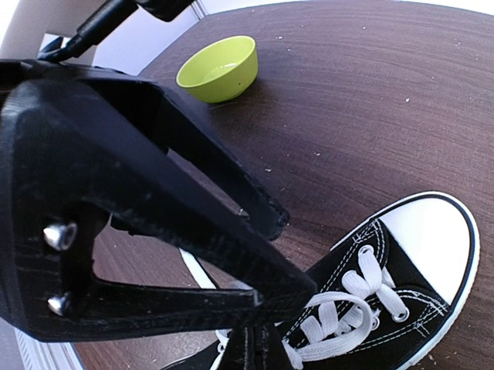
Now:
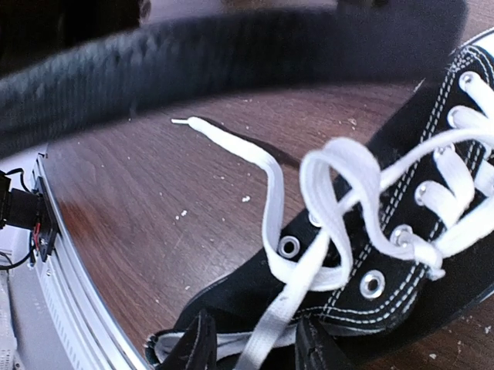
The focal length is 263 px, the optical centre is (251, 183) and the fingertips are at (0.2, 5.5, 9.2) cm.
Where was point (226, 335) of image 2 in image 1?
out of view
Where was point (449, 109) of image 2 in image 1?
[345, 271]
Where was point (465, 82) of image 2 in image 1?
[362, 252]
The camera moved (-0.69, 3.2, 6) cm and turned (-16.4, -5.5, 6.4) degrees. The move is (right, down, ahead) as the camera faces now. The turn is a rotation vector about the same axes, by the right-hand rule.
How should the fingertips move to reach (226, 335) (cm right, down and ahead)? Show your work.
In image 1: out of view, so can't triangulate
Depth by eye ~ 9.6 cm
Right of the camera ~ -1.0 cm
Down from the camera ~ 6.3 cm
Offset = (right, down, depth) - fingertips = (-1.0, 6.3, 9.6) - (0.2, 5.5, 9.2) = (-1.2, 0.8, 0.4) cm
Would closing now pinch that exact spot? yes
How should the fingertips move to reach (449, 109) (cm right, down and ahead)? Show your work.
In image 1: (345, 271)
Lens distortion: too large to triangulate
Depth by eye ~ 7.8 cm
Right of the camera ~ 7.6 cm
Down from the camera ~ -2.9 cm
Offset = (right, down, depth) - fingertips = (7.6, -2.9, 7.8) - (0.2, 5.5, 9.2) = (7.4, -8.4, -1.4) cm
Would closing now pinch that exact spot? no
